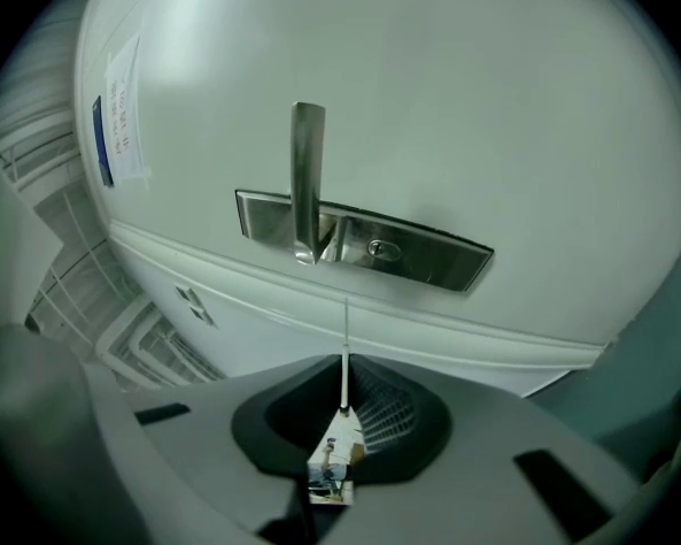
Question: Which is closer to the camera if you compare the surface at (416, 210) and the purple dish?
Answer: There isn't a purple dish in this view.

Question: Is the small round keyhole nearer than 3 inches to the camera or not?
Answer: No

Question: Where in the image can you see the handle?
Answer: (308, 173)

